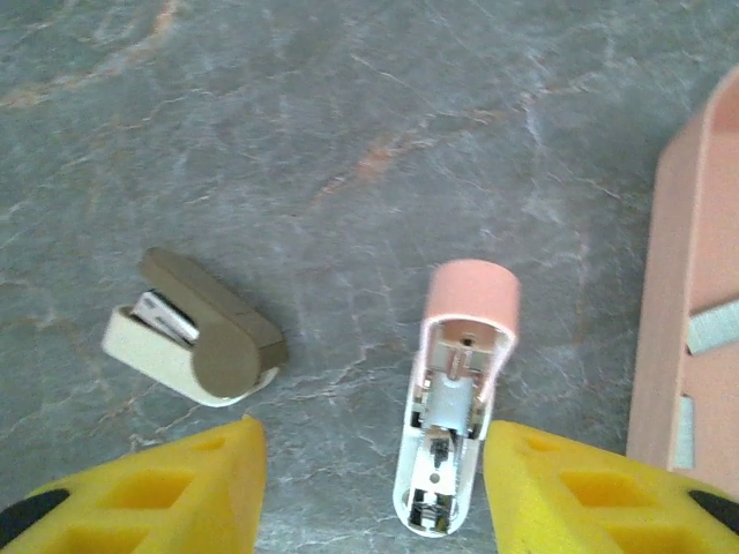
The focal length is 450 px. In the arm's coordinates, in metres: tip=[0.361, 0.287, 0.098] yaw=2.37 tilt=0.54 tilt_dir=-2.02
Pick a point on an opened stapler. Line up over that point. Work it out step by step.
Opened stapler: at (456, 392)
Where the gripper would land: (407, 390)
Gap right in the picture ≈ 0.016 m
Gap up in the picture ≈ -0.001 m
Picture right, in the arm's axes = (cos(yaw), sin(yaw)) = (cos(2.37), sin(2.37)) = (-0.717, 0.697)
Picture up, in the arm's axes = (-sin(yaw), cos(yaw)) = (-0.697, -0.717)
Move = gap right · picture right + gap up · picture up = 0.016 · (-0.717, 0.697) + (-0.001) · (-0.697, -0.717) = (-0.011, 0.012) m
Target = tip + move = (0.361, 0.287) + (-0.011, 0.012) = (0.350, 0.299) m
Distance to move = √((-0.011)² + 0.012²) = 0.016 m
Already lined up (within 0.02 m)? 0.016 < 0.02, so yes
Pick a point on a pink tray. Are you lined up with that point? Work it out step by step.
Pink tray: at (693, 231)
Where the gripper would land: (407, 390)
Gap right in the picture ≈ 0.079 m
Gap up in the picture ≈ 0.048 m
Picture right, in the arm's axes = (cos(yaw), sin(yaw)) = (cos(2.37), sin(2.37)) = (-0.717, 0.697)
Picture up, in the arm's axes = (-sin(yaw), cos(yaw)) = (-0.697, -0.717)
Move = gap right · picture right + gap up · picture up = 0.079 · (-0.717, 0.697) + 0.048 · (-0.697, -0.717) = (-0.090, 0.021) m
Target = tip + move = (0.361, 0.287) + (-0.090, 0.021) = (0.271, 0.308) m
Distance to move = √((-0.090)² + 0.021²) = 0.092 m
Lined up (within 0.02 m)? 0.092 ≥ 0.02, so no
